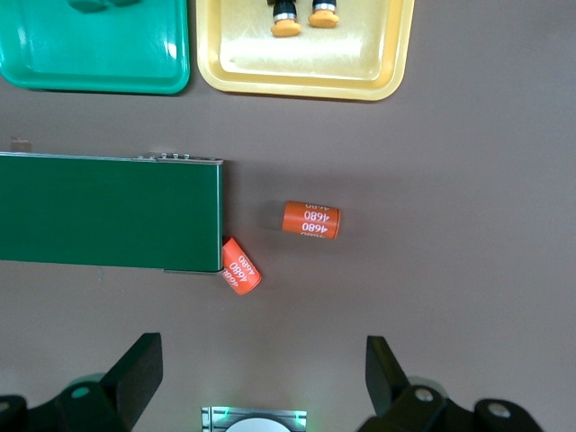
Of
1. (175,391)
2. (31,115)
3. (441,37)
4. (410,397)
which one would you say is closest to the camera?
(410,397)

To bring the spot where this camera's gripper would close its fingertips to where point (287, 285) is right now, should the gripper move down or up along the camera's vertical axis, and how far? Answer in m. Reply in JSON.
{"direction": "down", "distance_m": 0.051}

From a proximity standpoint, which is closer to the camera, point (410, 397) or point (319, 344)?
point (410, 397)

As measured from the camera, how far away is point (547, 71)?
0.461 m

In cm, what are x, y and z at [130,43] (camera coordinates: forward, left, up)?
(46.1, 21.4, 23.2)

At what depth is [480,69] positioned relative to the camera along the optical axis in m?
0.462

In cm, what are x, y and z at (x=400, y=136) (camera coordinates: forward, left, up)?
(49.1, -15.6, 11.5)

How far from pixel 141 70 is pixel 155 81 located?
0.091ft

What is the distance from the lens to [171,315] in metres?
0.589

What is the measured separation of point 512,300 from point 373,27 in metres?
0.476

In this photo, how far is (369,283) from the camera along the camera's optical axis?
563mm

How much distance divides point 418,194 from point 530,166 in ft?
0.536

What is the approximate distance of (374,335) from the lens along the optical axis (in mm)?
593

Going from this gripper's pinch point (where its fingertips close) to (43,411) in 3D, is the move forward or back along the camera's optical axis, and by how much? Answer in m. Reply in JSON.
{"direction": "back", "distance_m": 0.061}

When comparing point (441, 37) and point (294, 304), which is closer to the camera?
point (441, 37)

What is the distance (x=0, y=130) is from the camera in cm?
49.9

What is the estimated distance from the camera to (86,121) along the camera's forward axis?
19.42 inches

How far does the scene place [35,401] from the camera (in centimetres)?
65.1

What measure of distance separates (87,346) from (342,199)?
51.5 cm

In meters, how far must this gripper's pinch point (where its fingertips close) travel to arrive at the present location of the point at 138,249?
0.369

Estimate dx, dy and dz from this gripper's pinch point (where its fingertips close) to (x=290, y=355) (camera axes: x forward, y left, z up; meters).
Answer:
(0.445, -0.011, -0.181)

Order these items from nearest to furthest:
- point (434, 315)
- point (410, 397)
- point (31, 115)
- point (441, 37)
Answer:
point (410, 397) → point (441, 37) → point (31, 115) → point (434, 315)

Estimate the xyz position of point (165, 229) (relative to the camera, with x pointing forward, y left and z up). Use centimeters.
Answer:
(46.7, 16.8, -1.5)

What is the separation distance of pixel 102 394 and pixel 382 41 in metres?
0.483

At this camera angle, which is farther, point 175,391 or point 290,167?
point 175,391

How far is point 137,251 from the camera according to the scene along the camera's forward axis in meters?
0.476

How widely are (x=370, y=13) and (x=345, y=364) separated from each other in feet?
1.804
